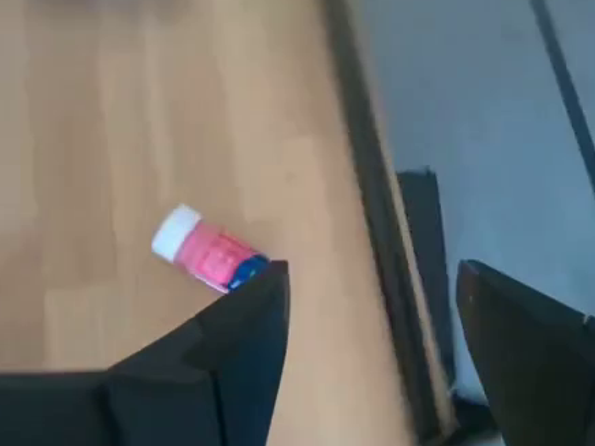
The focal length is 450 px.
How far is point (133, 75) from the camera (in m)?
0.34
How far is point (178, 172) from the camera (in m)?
0.33
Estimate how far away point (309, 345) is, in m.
0.33
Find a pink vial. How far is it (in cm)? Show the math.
Pixel: (206, 253)
Opposite edges: (195, 275), (223, 230)
Span in the image = sqrt((223 - 195)**2 + (275 - 230)**2) = 53 px
True span ~ 3.6 cm
Distance = focal length * true span / span in the image = 450 * 3.6 / 53 = 30.6 cm
